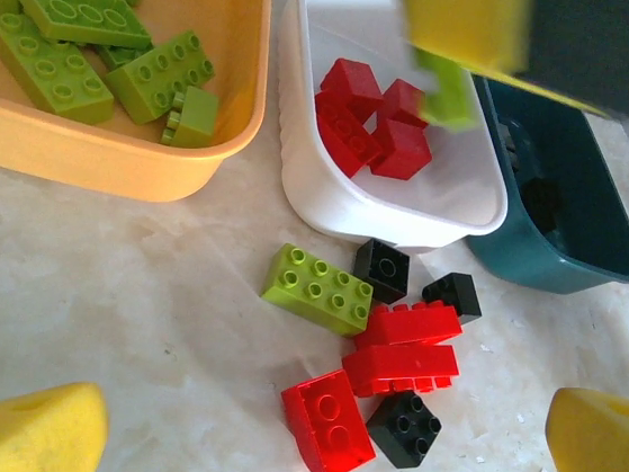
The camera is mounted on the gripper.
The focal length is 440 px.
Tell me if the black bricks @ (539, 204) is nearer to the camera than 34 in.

Yes.

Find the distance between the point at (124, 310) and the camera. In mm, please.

221

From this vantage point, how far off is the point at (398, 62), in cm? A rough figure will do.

43

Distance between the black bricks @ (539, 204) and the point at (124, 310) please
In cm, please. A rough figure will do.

39

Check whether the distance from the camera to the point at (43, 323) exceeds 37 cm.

No.

